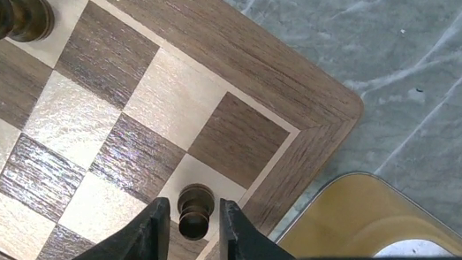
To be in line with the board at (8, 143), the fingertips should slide 7.8 cm to the left.
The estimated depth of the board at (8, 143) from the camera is 15.8 cm.
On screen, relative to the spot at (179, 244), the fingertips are higher.
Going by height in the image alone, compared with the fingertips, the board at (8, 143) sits higher.
